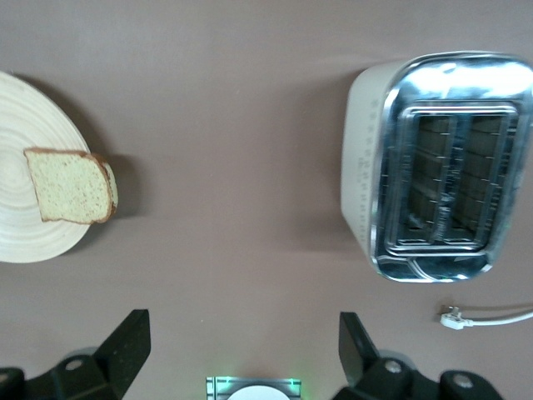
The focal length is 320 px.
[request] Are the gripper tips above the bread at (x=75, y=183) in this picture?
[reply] no
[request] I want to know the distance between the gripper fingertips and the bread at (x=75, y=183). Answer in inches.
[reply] 17
